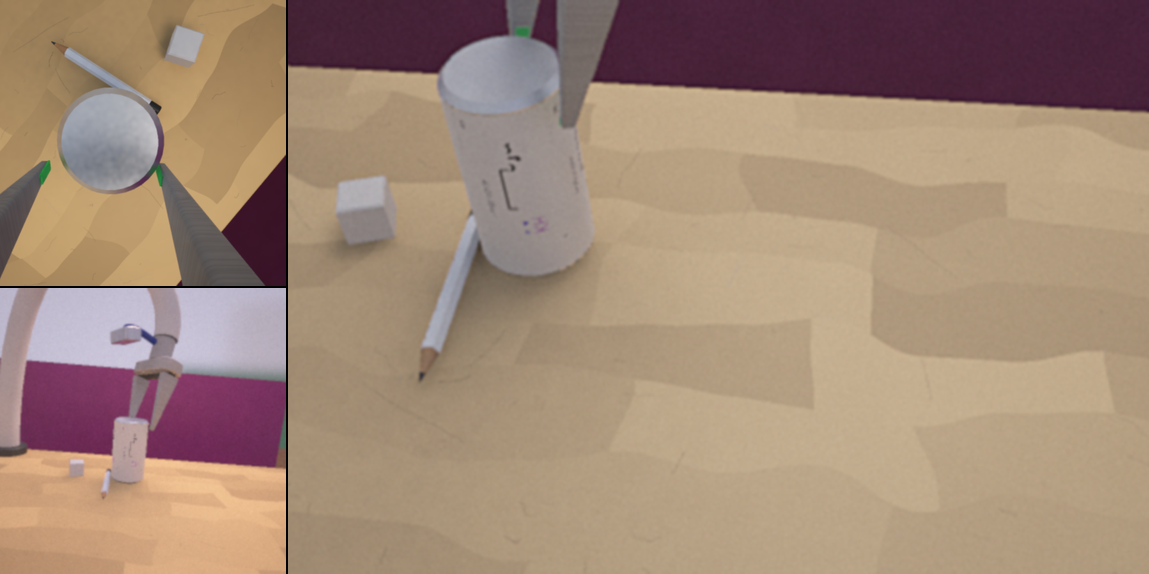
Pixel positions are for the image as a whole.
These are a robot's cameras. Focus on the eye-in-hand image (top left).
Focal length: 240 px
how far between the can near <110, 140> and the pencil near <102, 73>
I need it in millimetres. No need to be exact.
~128mm
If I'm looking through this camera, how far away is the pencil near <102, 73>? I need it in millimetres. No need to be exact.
~244mm
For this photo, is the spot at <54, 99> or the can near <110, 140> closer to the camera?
the can near <110, 140>
